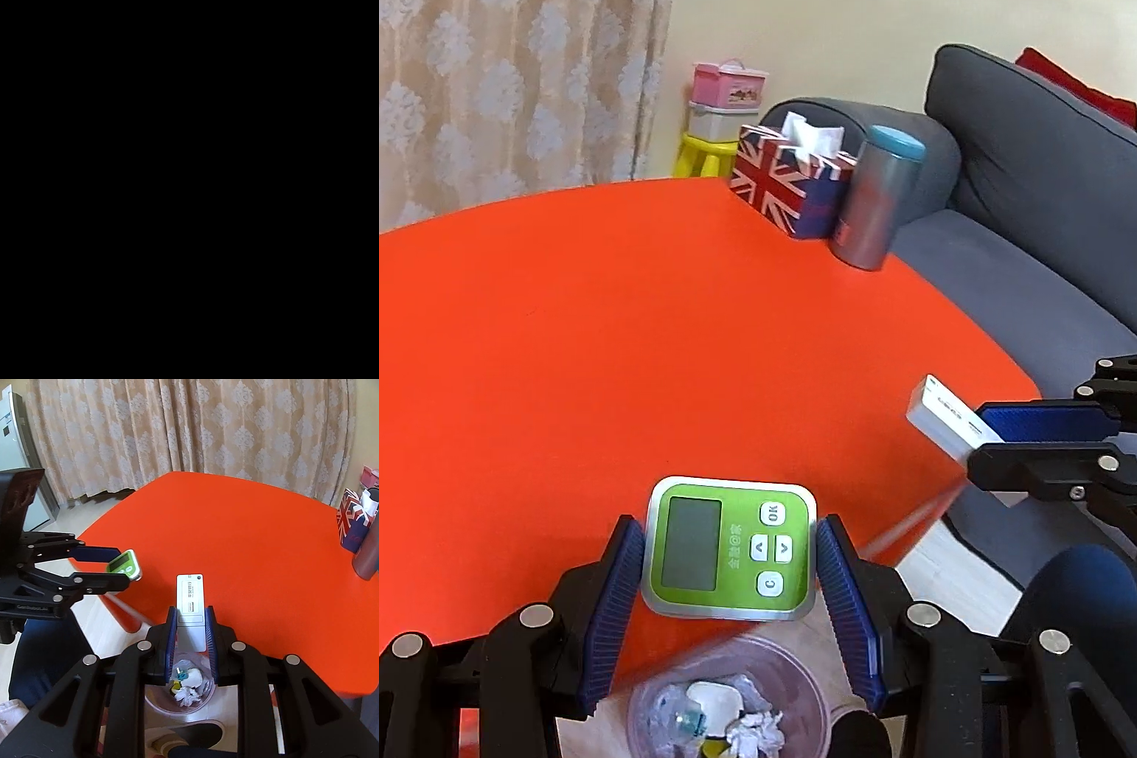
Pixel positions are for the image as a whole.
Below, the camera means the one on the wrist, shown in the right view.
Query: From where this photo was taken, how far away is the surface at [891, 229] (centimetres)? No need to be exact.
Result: 47 centimetres.
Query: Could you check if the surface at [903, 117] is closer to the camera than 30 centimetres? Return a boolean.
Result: False
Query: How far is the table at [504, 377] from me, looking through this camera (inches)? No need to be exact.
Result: 11 inches.
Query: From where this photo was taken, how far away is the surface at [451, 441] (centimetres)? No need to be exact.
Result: 23 centimetres.
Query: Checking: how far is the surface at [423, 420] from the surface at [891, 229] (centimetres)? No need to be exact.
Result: 47 centimetres.
